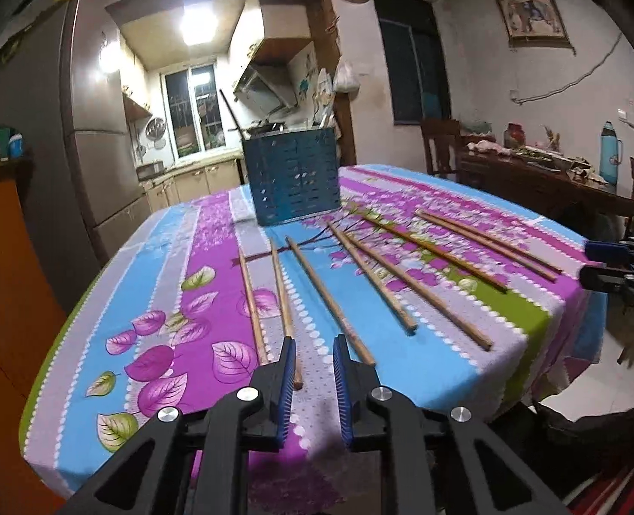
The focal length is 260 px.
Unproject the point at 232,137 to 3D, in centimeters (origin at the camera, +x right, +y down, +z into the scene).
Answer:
(-114.3, -166.0, 324.1)

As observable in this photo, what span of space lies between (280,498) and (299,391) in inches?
2.79

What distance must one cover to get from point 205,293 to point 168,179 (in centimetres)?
268.8

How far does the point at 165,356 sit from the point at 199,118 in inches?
147.80

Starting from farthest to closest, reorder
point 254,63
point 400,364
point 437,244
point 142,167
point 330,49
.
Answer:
point 142,167
point 254,63
point 330,49
point 437,244
point 400,364

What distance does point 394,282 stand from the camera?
0.774 feet

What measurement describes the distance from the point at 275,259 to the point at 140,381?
0.194m

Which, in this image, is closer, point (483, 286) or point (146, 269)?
point (483, 286)

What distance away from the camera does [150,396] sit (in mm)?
141

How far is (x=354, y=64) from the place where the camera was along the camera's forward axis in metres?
1.394

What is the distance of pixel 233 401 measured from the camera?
0.209 feet

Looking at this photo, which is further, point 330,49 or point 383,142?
point 383,142

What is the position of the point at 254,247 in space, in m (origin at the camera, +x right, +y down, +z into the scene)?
(-0.083, -0.014, 0.345)

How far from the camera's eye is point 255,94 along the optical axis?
2.429 metres

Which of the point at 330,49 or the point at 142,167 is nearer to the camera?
the point at 330,49

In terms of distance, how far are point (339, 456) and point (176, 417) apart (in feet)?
0.314

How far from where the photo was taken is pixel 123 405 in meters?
0.131

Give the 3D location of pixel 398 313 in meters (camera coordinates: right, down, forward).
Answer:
(0.062, 0.042, 0.192)

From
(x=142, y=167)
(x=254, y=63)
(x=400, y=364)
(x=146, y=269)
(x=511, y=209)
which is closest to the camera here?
(x=400, y=364)

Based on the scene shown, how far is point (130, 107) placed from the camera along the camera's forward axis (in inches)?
73.63

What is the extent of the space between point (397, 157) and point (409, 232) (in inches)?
66.88

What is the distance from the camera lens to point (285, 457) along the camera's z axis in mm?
106

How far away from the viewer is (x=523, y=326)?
15.7 centimetres
